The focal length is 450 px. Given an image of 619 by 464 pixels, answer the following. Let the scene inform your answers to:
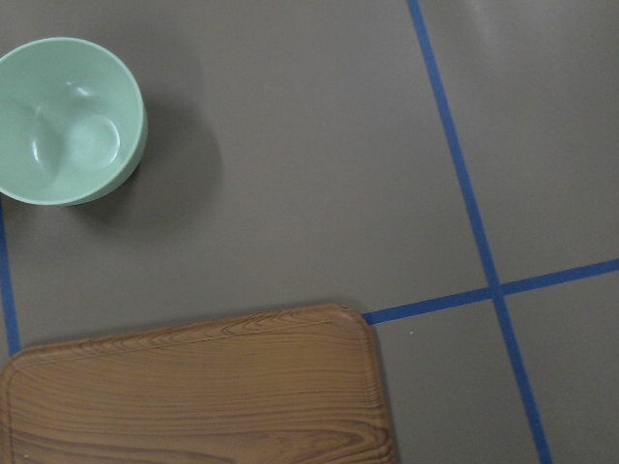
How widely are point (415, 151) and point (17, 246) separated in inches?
13.87

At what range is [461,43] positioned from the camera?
416mm

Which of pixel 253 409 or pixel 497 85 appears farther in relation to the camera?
pixel 497 85

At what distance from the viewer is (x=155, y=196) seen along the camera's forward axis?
390 millimetres

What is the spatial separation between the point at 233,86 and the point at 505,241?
275 millimetres

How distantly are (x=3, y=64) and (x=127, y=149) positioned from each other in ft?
0.35

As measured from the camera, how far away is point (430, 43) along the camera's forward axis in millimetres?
417

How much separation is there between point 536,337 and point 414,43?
0.920 ft

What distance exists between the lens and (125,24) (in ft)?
1.37

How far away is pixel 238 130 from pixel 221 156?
28 mm

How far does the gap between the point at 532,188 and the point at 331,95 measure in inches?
7.70

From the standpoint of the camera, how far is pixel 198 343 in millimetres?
360

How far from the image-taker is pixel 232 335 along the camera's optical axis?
14.22 inches

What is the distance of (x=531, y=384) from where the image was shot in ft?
1.19

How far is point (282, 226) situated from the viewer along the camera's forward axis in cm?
38.7

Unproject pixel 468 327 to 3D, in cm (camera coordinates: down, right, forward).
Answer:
(7.6, 13.1, 37.2)

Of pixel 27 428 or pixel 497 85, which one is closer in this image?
pixel 27 428

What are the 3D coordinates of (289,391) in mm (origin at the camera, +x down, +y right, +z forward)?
(124, -16, 355)

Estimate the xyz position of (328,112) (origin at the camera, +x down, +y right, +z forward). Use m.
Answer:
(-0.110, 0.017, 0.404)

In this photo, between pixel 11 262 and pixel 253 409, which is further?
pixel 11 262

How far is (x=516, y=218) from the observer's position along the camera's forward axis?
388mm

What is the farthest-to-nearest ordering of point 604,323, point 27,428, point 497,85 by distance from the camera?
point 497,85
point 604,323
point 27,428

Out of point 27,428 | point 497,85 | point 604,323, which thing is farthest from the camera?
point 497,85
